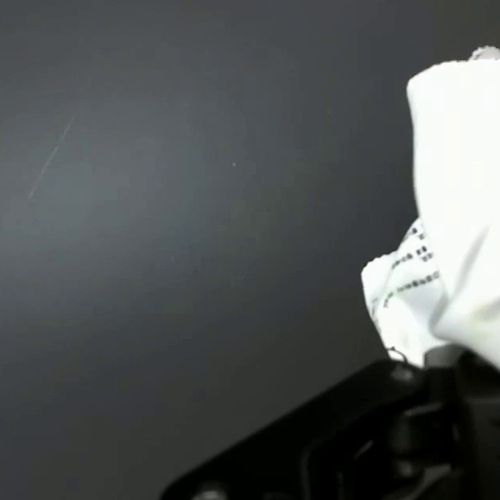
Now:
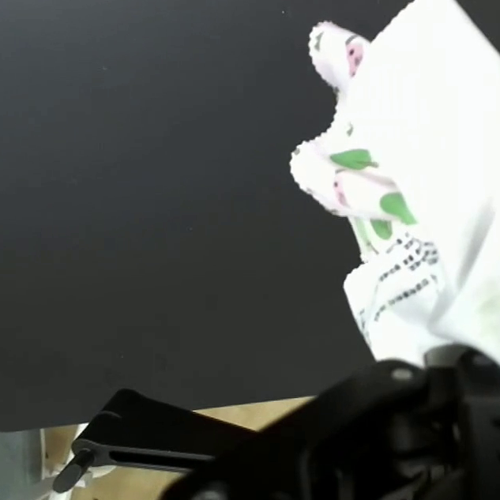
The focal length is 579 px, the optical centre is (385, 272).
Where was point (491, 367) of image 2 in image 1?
on the gripper
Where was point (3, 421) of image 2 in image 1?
out of view
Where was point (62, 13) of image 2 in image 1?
[356, 247]
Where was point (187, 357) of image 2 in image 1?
out of view
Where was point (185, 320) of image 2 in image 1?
out of view
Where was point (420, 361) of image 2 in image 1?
moved
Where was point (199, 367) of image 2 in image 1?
out of view
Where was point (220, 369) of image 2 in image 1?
out of view
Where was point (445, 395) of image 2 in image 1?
on the gripper
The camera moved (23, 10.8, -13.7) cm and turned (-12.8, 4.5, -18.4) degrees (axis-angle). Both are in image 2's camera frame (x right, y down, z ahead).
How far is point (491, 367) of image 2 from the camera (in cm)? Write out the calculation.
Same point in image 1: it moves with the camera, so can't triangulate
Depth ≈ 12.6 cm
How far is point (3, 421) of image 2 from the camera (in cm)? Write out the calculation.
Same point in image 1: out of view, so can't triangulate
Depth ≈ 68.8 cm
